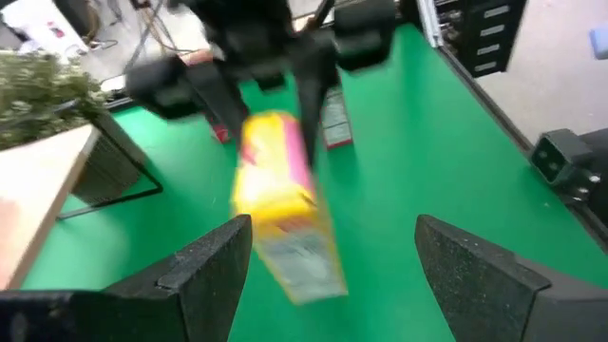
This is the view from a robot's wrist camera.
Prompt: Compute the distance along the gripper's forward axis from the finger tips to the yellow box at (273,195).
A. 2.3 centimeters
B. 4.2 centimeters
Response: B.

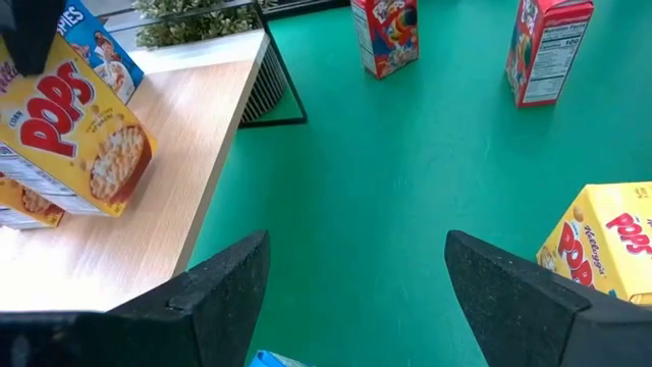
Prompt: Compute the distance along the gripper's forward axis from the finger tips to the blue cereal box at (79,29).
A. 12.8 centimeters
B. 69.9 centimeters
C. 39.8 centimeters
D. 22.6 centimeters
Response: D.

